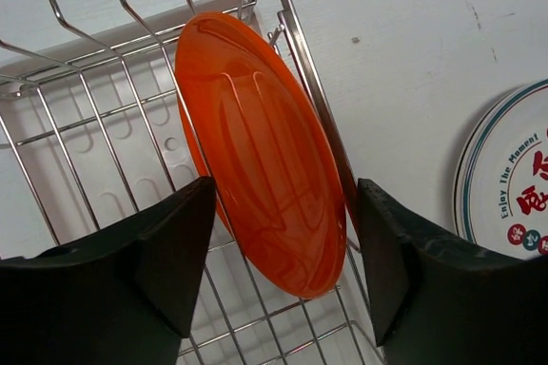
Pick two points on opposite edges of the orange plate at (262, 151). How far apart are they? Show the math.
True size ≈ 13.5 cm
Opposite edges: (195, 16), (329, 290)
Apparent size = √((329 - 195)² + (290 - 16)²) = 305 px
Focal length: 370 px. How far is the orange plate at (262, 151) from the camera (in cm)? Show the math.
Distance = focal length × true size / apparent size = 370 × 13.5 / 305 = 16.4 cm
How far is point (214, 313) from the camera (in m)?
0.284
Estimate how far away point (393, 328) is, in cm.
8.6
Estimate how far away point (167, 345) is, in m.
0.094
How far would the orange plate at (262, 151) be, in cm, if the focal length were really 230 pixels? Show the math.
Distance = focal length × true size / apparent size = 230 × 13.5 / 305 = 10.2 cm
